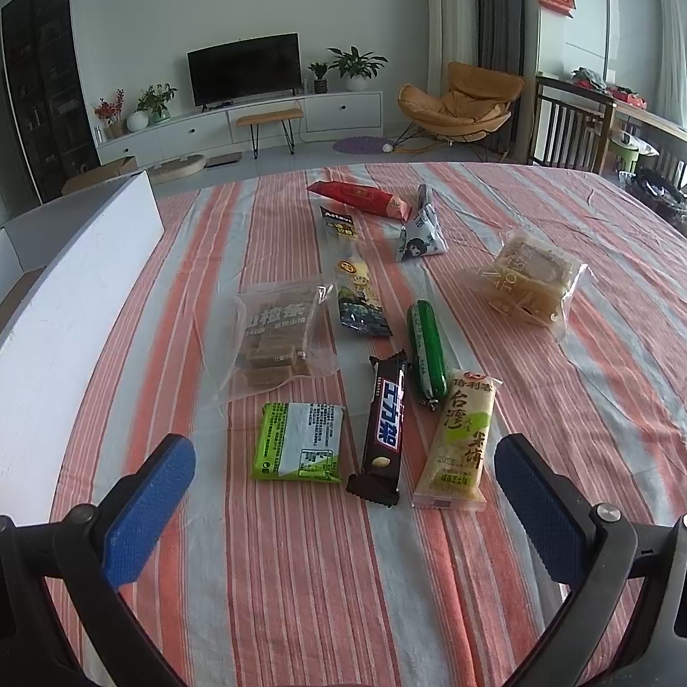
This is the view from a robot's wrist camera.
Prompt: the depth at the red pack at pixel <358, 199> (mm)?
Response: Somewhere near 425 mm.

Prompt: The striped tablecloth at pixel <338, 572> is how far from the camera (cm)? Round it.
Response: Its depth is about 16 cm.

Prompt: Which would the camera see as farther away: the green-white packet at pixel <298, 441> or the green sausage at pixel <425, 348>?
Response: The green sausage is more distant.

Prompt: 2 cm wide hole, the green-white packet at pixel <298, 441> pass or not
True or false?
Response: false

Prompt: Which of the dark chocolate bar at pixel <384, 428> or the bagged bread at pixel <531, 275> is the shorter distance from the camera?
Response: The nearer one is the dark chocolate bar.

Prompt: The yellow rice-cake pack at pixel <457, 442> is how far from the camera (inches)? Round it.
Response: I'd say 8 in.

